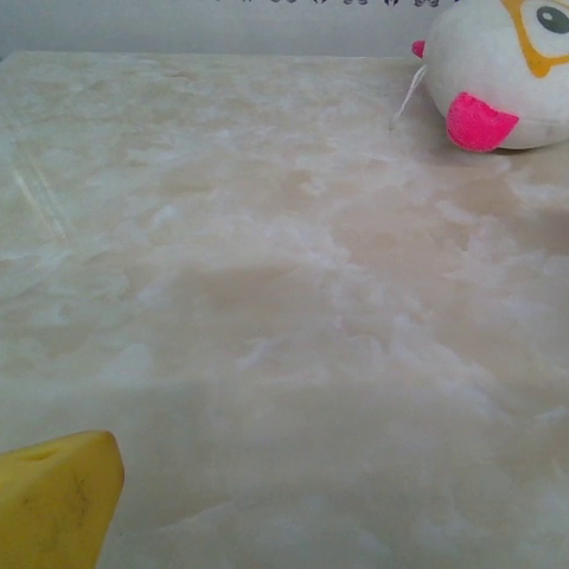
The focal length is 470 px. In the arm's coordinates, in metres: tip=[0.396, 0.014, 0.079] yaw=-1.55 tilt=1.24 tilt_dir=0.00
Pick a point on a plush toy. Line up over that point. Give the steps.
Plush toy: at (547, 65)
Where the gripper would land: (338, 556)
Gap right in the picture ≈ 0.101 m
Gap up in the picture ≈ 0.214 m
Picture right, in the arm's axes = (cos(yaw), sin(yaw)) = (cos(-1.55), sin(-1.55)) = (0.021, -1.000)
Picture up, in the arm's axes = (-sin(yaw), cos(yaw)) = (1.000, 0.021)
Move = gap right * picture right + gap up * picture up = 0.101 * (0.021, -1.000) + 0.214 * (1.000, 0.021) = (0.216, -0.097) m
Goal = tip + move = (0.396, 0.014) + (0.216, -0.097) = (0.612, -0.083) m
Distance to move = sqrt(0.216^2 + (-0.097)^2) = 0.237 m
Lined up already (within 0.02 m)? 0.237 >= 0.02, so no
